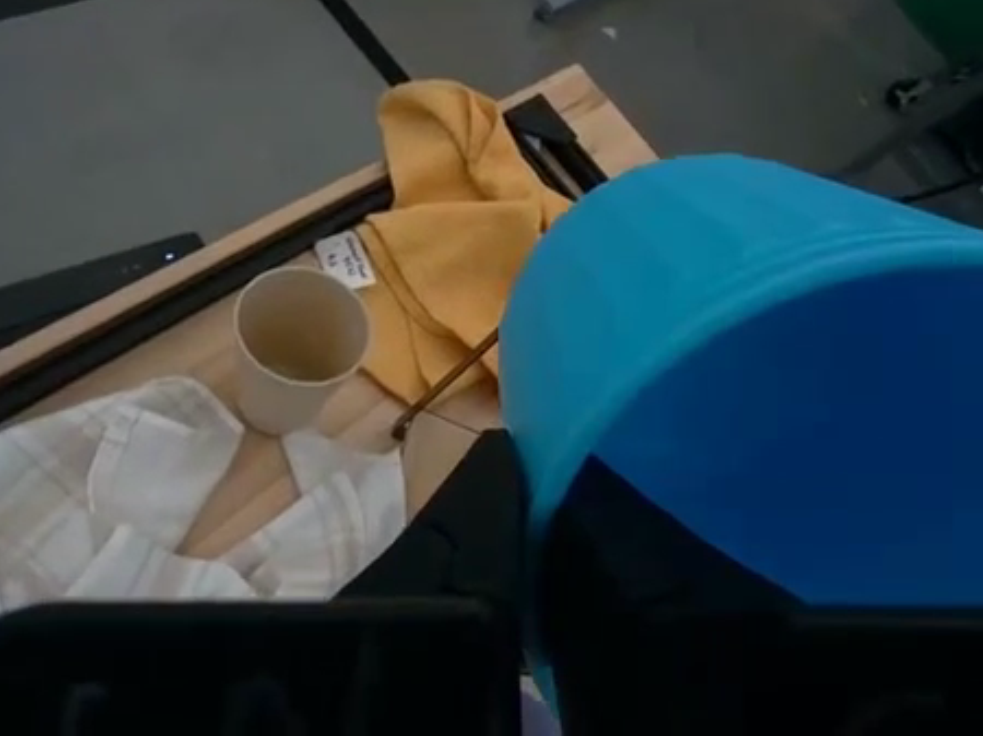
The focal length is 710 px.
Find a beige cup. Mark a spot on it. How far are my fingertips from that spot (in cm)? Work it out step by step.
Where the fingertips would meet: at (533, 473), depth ≈ 11.0 cm
Beige cup: at (300, 313), depth ≈ 46.0 cm
Forward = object depth - fingertip depth = 46.0 - 11.0 = 35.0 cm
Right of the fingertips ≈ -11.9 cm
Down from the fingertips ≈ -4.3 cm
Distance = √(forward² + right² + down²) = √(35.0² + (-11.9)² + (-4.3)²) = 37.2 cm
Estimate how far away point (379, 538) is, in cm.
44.5
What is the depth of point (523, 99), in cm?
74.3
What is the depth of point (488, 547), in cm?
6.9
